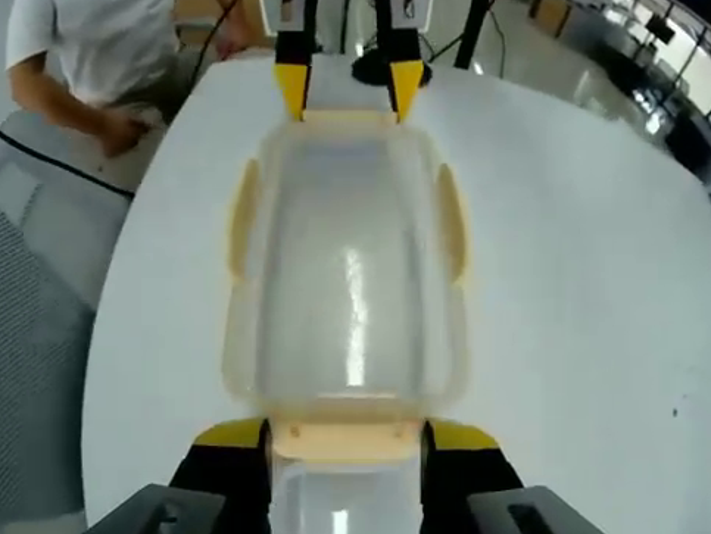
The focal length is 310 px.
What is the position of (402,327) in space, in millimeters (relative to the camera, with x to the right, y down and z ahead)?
(31, 39, 198)

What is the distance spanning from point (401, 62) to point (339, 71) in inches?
9.11

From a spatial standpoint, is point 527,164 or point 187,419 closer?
point 187,419

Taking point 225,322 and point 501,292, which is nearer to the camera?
point 225,322

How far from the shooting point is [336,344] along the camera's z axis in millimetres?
169

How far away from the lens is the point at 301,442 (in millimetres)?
107

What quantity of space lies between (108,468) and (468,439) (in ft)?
0.816

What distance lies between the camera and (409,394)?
0.590 feet

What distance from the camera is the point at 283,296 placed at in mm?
182

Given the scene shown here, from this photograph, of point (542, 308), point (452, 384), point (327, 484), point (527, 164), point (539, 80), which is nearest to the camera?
point (327, 484)

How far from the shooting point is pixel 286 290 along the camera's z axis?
0.603ft

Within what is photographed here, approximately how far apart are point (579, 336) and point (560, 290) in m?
0.044

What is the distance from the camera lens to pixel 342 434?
0.108m

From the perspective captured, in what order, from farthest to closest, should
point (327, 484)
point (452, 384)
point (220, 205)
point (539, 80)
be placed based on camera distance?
point (539, 80), point (220, 205), point (452, 384), point (327, 484)

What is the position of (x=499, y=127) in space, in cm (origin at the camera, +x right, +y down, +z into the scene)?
(17.3, -16.9, 31.8)

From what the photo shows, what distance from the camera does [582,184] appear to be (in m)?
0.294

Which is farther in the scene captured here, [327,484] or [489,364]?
[489,364]

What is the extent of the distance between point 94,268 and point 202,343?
0.468 feet

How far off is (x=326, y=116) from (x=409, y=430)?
0.187 m

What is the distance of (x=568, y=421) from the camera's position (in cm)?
17.9

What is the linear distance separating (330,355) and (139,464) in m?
0.167

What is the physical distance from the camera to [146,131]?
1.823ft

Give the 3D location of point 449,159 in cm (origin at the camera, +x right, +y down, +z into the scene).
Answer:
(9.2, -10.5, 28.1)
